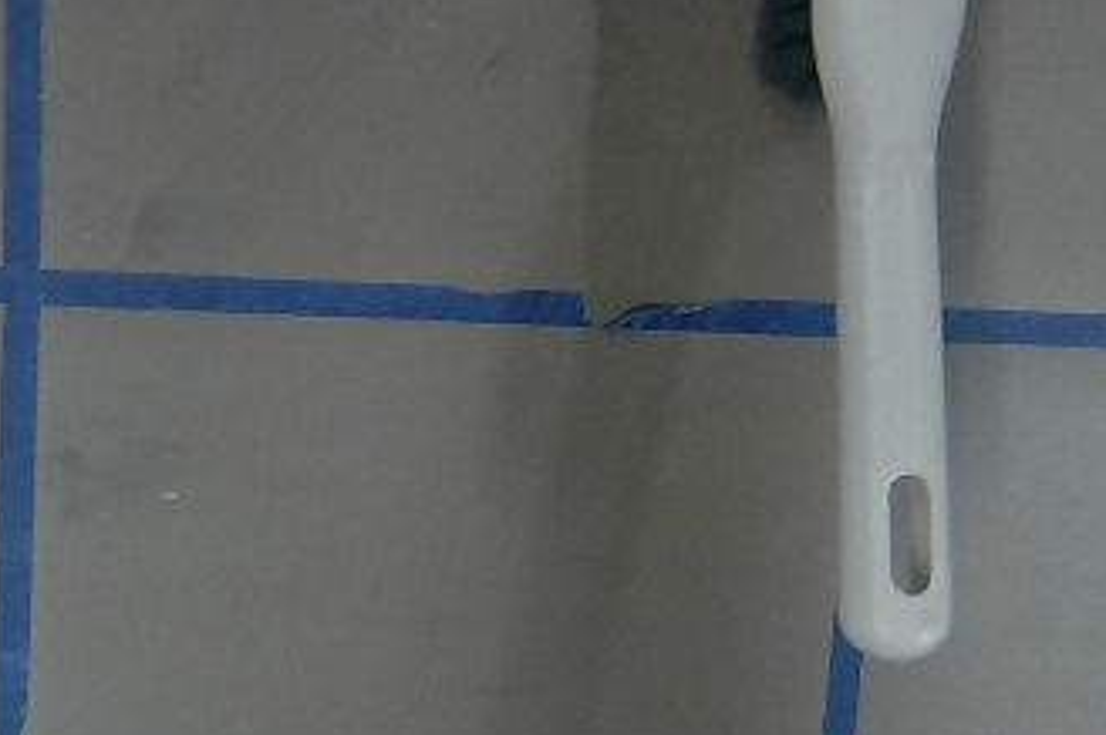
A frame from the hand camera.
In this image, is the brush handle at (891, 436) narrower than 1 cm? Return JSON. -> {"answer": false}
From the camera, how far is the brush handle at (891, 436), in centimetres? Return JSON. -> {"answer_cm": 36.0}
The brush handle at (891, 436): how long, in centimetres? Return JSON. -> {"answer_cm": 12.0}
